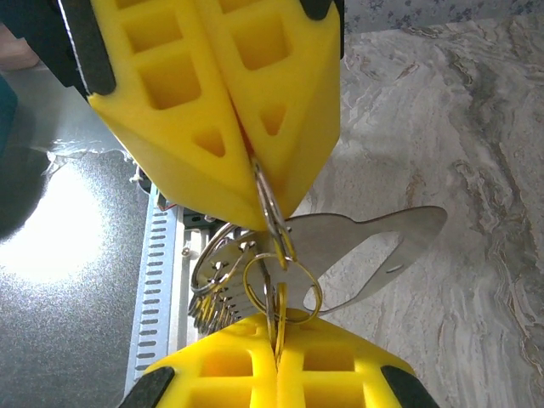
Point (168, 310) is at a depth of 35.4 centimeters.
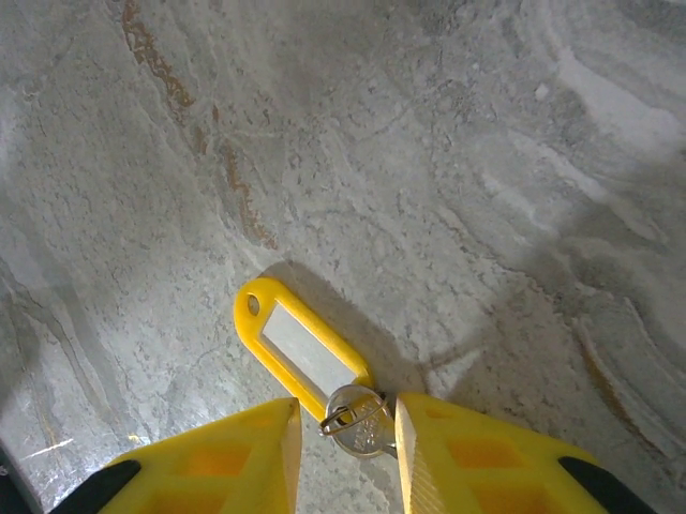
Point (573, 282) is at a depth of 8.1 centimeters.
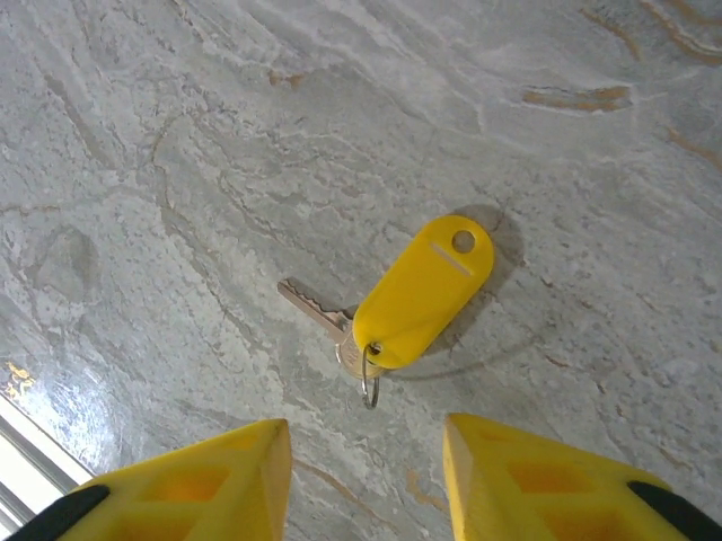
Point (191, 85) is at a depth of 14.3 centimeters.
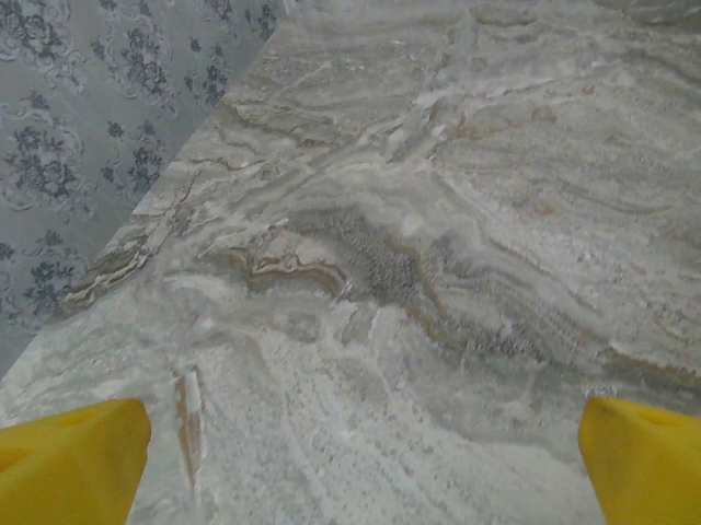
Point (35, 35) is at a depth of 26.2 centimeters.
